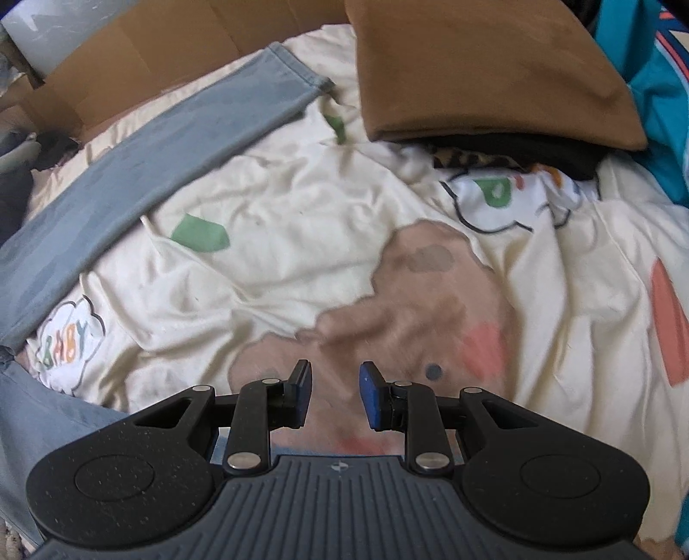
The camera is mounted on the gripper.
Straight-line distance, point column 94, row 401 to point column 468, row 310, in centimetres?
Approximately 33.4 cm
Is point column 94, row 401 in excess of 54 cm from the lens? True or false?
False
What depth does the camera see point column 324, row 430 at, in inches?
Approximately 7.5 in
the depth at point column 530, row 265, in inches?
Approximately 7.6 in
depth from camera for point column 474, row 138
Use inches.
Approximately 8.5 in
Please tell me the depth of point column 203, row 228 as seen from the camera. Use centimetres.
Approximately 28.5 cm
